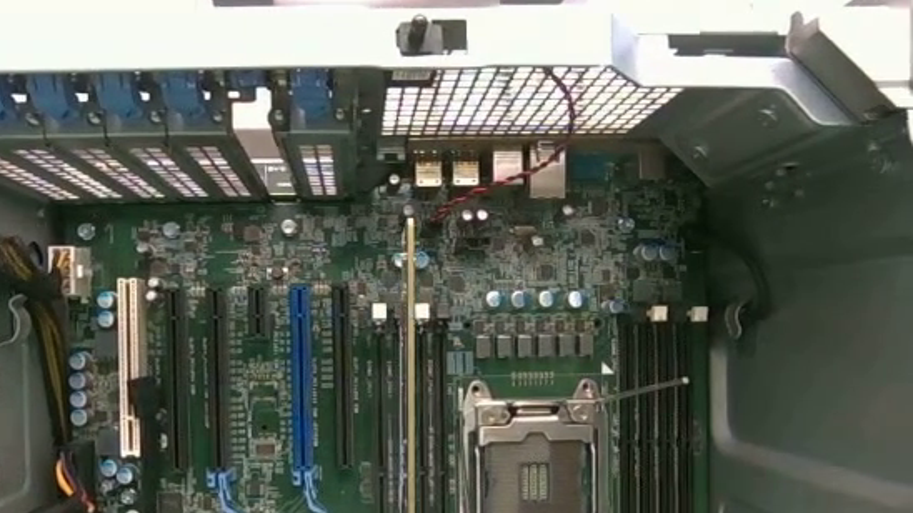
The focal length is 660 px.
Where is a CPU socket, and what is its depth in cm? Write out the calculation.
Position in the image: (537, 453)
Edge pixels: (463, 481), (607, 479)
Apparent size = sqrt((607 - 463)^2 + (481 - 479)^2) = 144 px
Real size ≈ 7.4 cm
Distance from the camera = focal length * real size / apparent size = 660 * 7.4 / 144 = 33.9 cm
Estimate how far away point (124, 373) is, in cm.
31.0
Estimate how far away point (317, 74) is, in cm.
20.2
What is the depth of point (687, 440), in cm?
33.2
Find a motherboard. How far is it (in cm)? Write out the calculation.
Position in the image: (507, 365)
Edge pixels: (73, 420), (705, 397)
Apparent size = sqrt((705 - 73)^2 + (420 - 397)^2) = 632 px
Real size ≈ 31.7 cm
Distance from the camera = focal length * real size / apparent size = 660 * 31.7 / 632 = 33.1 cm
